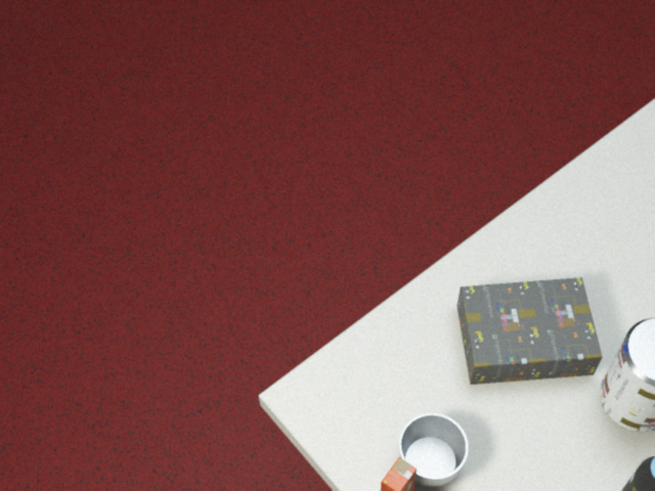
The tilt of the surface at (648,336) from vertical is 90°.
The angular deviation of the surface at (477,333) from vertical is 90°.
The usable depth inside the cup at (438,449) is 41 millimetres.
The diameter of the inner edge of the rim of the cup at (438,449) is 61 millimetres.
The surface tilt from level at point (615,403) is 90°.
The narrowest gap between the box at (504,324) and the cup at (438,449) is 61 millimetres.
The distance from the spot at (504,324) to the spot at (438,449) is 142 millimetres.
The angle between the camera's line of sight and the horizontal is 57°.
